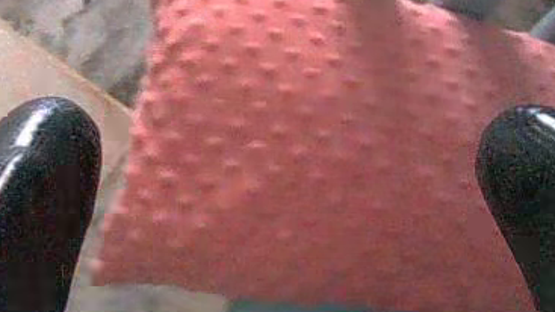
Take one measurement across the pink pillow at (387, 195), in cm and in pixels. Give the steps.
Physical size ≈ 21.3 cm
Edges: (372, 309), (414, 3)
Size in the image = √((414 − 372)² + (309 − 3)²) = 309 px
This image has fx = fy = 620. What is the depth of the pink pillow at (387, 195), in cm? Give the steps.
Distance = focal length × physical size / size in the image = 620 × 21.3 / 309 = 42.7 cm
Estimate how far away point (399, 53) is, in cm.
42.3
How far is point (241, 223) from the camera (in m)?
0.390
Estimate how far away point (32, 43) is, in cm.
76.1
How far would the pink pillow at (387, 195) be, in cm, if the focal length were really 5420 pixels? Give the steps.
Distance = focal length × physical size / size in the image = 5420 × 21.3 / 309 = 373.6 cm
